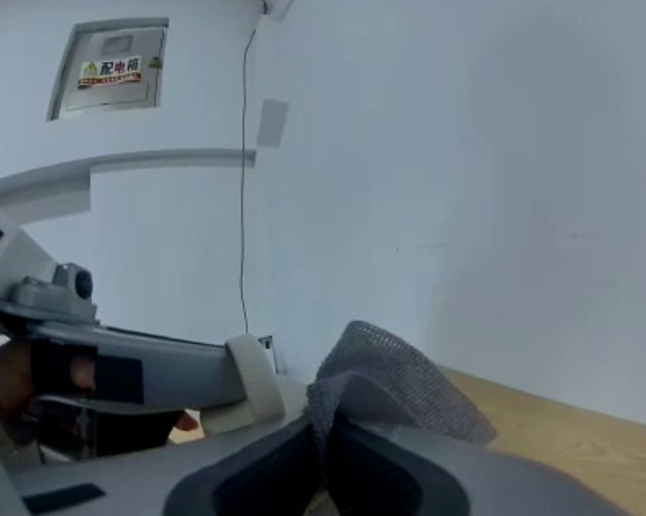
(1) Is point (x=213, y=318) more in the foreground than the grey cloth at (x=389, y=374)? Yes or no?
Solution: No
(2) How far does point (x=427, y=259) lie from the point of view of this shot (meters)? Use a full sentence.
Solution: Point (x=427, y=259) has a depth from the camera of 0.463 meters.
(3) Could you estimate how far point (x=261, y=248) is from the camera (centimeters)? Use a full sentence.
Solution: The distance from the camera to point (x=261, y=248) is 105.7 centimeters.
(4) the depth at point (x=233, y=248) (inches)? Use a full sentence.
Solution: From the lens, point (x=233, y=248) is about 39.3 inches away.
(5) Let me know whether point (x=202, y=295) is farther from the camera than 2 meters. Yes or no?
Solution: No
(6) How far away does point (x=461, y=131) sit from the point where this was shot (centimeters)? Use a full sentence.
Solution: The depth of point (x=461, y=131) is 37.3 centimeters.
